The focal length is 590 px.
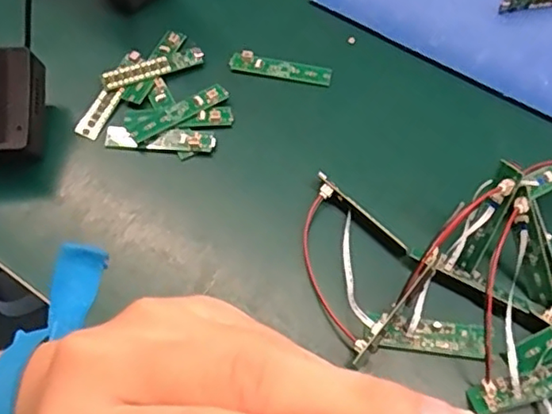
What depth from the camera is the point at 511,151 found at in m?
0.457

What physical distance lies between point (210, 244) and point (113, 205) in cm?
8.0

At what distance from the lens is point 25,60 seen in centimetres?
42.5

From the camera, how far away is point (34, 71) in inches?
17.13

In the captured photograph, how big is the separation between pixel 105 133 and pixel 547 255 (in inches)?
13.11

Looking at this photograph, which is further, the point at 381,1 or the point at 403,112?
the point at 381,1

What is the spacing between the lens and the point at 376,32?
1.681 ft

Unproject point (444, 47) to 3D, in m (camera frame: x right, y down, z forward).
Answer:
(0.145, -0.137, 0.506)

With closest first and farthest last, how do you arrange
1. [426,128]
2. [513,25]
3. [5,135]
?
[5,135] → [426,128] → [513,25]

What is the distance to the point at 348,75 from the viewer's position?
491 mm

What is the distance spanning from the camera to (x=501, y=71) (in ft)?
1.615

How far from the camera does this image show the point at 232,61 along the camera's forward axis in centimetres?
49.5

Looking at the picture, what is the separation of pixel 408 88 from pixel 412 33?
0.061m

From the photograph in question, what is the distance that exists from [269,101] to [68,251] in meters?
0.268

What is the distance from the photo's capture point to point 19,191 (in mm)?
445

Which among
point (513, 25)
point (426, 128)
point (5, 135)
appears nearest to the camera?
point (5, 135)

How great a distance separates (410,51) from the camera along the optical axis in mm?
503

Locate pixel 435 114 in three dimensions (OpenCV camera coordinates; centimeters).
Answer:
(12.9, -7.5, 47.5)

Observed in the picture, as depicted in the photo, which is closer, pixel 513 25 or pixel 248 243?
pixel 248 243

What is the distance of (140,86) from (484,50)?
0.960ft

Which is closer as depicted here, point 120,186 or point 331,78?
point 120,186

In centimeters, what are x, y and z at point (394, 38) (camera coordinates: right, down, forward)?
(10.3, -14.6, 51.0)

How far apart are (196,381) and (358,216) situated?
308 millimetres
